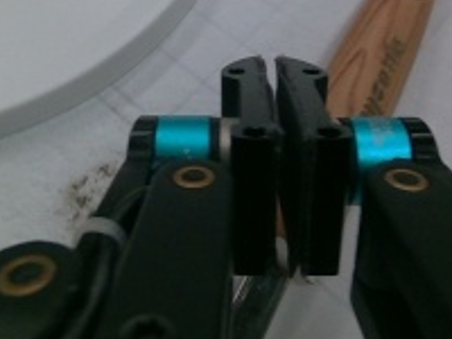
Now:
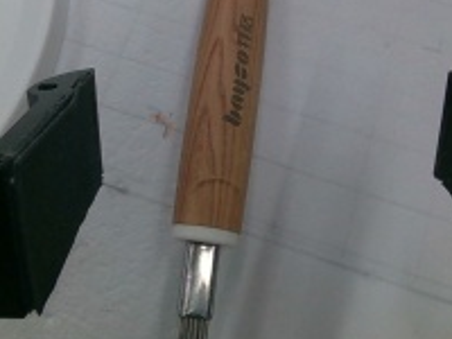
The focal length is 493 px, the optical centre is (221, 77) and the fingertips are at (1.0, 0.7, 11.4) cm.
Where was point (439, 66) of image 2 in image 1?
out of view
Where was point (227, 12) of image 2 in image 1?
[379, 28]
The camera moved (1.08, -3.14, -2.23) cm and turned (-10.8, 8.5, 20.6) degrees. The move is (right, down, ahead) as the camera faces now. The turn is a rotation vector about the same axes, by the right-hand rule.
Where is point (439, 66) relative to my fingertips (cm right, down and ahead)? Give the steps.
In image 1: out of view, so can't triangulate
Depth ~ 18.0 cm
Right of the camera = (x - centre x) * depth / focal length = (439 - 221) * 18.0 / 493 = 8.0 cm
Down from the camera = (y - centre y) * depth / focal length = (66 - 77) * 18.0 / 493 = -0.4 cm
Offset = (right, down, depth) - fingertips = (8.0, -0.4, 18.0) - (1.0, 0.7, 11.4) = (7.0, -1.1, 6.6) cm
Between the fingers? no
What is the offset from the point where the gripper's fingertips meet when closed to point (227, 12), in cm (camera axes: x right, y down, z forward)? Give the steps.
In image 1: (379, 28)
Lens distortion: small
With the camera's turn undone = (379, 28) rotated by (10.8, -8.5, -20.6) degrees = (264, -105)
Parallax in y = -105 - 12 = -117 px
Pixels from centre = -105 - 77 = -182 px
Depth = (focal length * move down - pixels from centre * move ahead) / parallax = (493 * (-3.14) - (-182) * (-2.23)) / (-117) = (-1548.02 - 405.86) / (-117) = -1953.88 / (-117) = 16.7 cm
Right of the camera = (x - centre x) * depth / focal length = (227 - 221) * 16.7 / 493 = 0.2 cm
Down from the camera = (y - centre y) * depth / focal length = (12 - 77) * 16.7 / 493 = -2.2 cm
Offset = (right, down, depth) - fingertips = (0.2, -2.2, 16.7) - (1.0, 0.7, 11.4) = (-0.8, -2.9, 5.3) cm
Between the fingers? no
